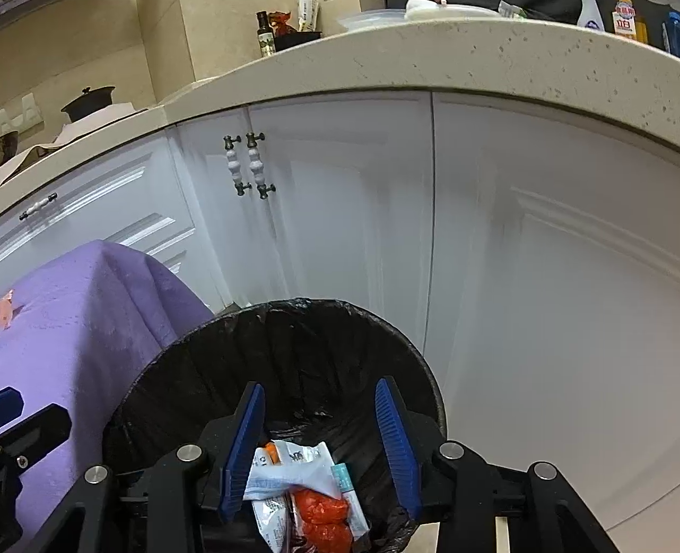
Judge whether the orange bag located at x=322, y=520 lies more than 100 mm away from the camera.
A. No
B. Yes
B. Yes
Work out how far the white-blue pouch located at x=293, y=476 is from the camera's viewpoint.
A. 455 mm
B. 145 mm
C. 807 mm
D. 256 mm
D. 256 mm
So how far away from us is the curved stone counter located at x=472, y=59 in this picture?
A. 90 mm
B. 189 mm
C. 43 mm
B. 189 mm
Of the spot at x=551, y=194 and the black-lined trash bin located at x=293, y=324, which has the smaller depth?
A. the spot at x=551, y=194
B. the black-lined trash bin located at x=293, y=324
A. the spot at x=551, y=194
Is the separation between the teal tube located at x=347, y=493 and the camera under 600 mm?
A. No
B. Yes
B. Yes
